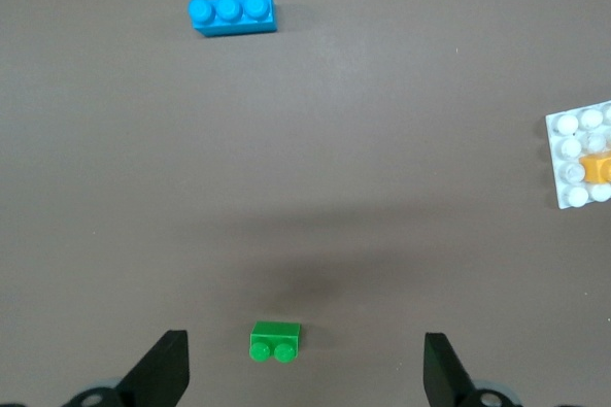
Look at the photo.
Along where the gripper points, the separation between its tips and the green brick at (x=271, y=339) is 343 millimetres.
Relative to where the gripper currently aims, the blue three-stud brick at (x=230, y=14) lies 106 millimetres to the left and 234 millimetres up.
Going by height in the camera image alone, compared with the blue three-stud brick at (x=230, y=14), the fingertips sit lower.
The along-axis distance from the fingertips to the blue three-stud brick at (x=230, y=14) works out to 306 millimetres.
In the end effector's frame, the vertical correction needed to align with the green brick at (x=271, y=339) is 164 millimetres down.
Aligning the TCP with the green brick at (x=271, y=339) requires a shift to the left.
